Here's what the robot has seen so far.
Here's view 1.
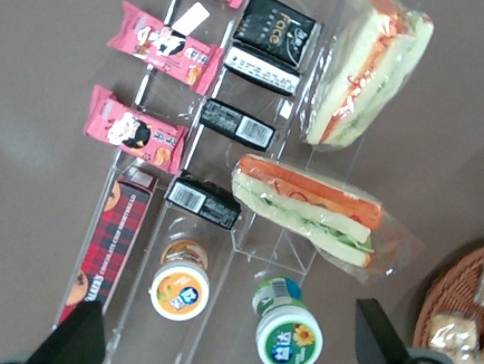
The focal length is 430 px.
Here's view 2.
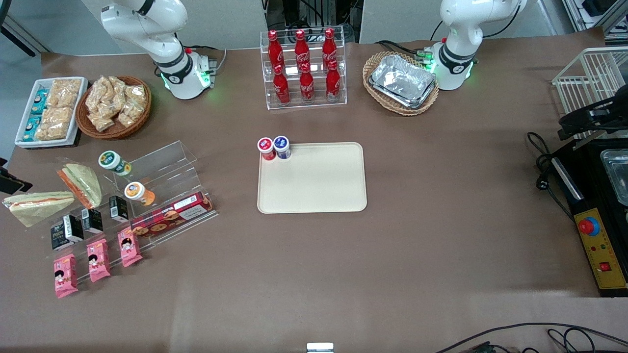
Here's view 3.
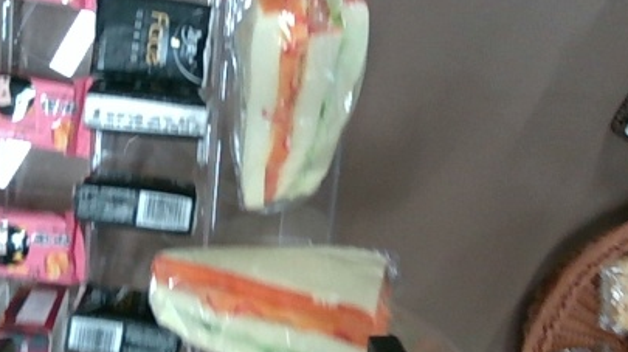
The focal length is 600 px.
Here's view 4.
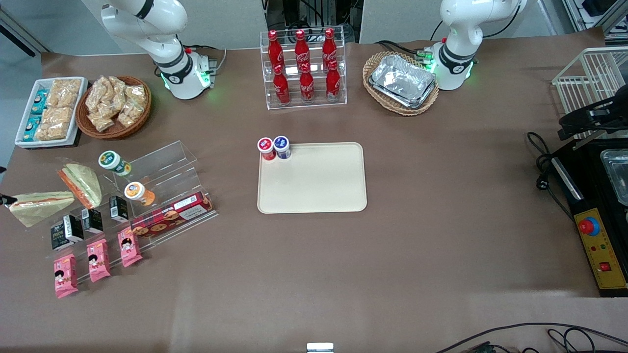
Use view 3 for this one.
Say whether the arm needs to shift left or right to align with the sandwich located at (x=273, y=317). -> right
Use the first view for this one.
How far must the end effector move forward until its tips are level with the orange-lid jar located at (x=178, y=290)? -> 9.4 inches
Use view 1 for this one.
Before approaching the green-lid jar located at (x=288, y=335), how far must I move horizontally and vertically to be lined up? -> 1.3 inches to the right, 4.7 inches down
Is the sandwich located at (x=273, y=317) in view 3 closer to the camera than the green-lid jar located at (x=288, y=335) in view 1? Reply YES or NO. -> YES
